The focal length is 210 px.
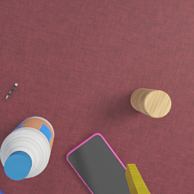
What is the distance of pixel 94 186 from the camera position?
38.8 cm

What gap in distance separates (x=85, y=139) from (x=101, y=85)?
0.102 meters

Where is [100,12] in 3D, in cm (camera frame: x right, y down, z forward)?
(0.5, -14.8, 37.1)

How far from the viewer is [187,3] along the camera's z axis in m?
0.391

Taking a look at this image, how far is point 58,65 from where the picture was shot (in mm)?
369

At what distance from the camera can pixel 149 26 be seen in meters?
0.385

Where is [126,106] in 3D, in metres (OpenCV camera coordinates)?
(0.052, 0.017, 0.392)

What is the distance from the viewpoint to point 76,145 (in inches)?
15.18

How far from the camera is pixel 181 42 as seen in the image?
1.298ft

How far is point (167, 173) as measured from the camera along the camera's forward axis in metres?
0.413

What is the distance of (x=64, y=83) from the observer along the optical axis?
373mm
